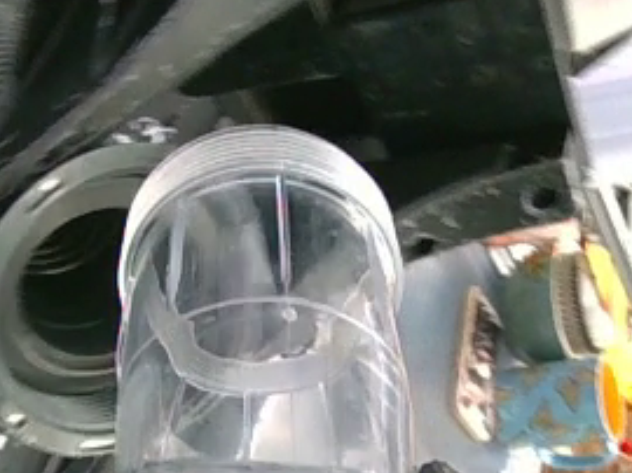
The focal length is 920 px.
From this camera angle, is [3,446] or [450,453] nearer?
[3,446]

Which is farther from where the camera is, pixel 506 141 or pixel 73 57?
pixel 506 141

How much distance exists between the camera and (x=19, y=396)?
187 millimetres

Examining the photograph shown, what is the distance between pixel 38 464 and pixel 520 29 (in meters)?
0.334

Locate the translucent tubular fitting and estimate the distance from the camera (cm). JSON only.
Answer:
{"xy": [268, 375], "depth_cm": 12.7}

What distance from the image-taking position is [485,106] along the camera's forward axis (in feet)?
0.746

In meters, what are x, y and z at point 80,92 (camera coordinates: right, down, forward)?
(-0.047, -0.028, 0.184)

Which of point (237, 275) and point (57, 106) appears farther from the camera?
point (57, 106)

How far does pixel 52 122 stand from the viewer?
0.181 metres

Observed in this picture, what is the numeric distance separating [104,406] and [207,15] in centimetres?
8.5

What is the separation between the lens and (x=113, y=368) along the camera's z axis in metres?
0.204

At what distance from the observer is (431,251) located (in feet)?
0.774

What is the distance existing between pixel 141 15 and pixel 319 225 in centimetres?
6.6

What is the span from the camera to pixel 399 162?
0.238 meters

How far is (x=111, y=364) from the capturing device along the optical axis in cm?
20.4

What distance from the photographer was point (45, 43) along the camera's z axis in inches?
7.89

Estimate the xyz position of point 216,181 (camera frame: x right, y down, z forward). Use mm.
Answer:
(-18, -9, 162)

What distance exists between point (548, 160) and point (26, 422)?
133 millimetres
